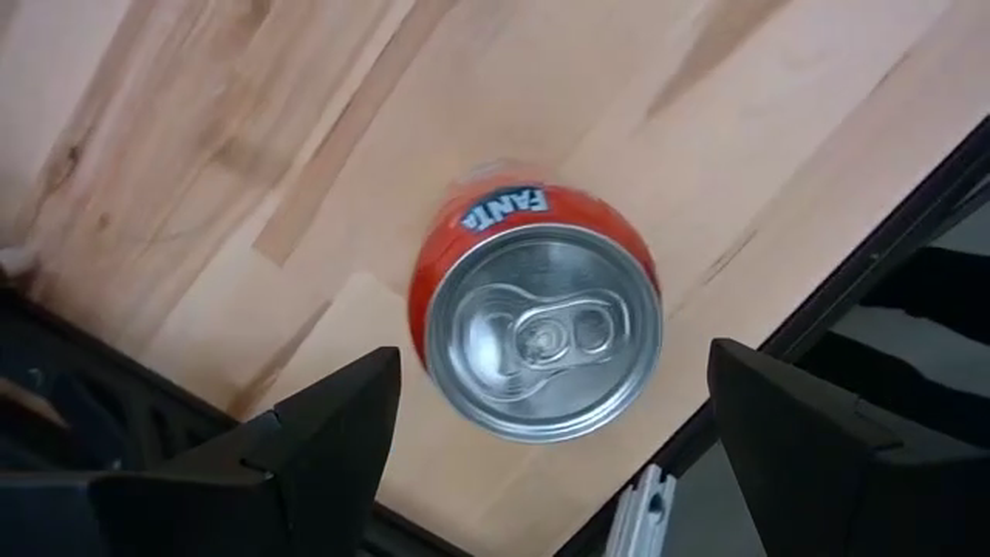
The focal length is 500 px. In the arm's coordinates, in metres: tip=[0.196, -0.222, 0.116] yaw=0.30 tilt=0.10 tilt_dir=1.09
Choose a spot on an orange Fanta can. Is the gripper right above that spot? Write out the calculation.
Orange Fanta can: pixel (535, 316)
Going straight down, the gripper lands at: (541, 360)
Gap right in the image ~ -0.002 m
Gap up in the image ~ 0.011 m
Image right, in the arm's axes = (cos(yaw), sin(yaw)) = (cos(0.30), sin(0.30)) = (0.955, 0.296)
Image up, in the arm's axes = (-sin(yaw), cos(yaw)) = (-0.296, 0.955)
Move = gap right * image right + gap up * image up = -0.002 * (0.955, 0.296) + 0.011 * (-0.296, 0.955) = (-0.005, 0.010) m
Goal = tip + move = (0.196, -0.222) + (-0.005, 0.010) = (0.191, -0.212) m
Distance to move = sqrt((-0.005)**2 + 0.010**2) = 0.011 m
Lined up (within 0.02 m)? 0.011 < 0.02, so yes
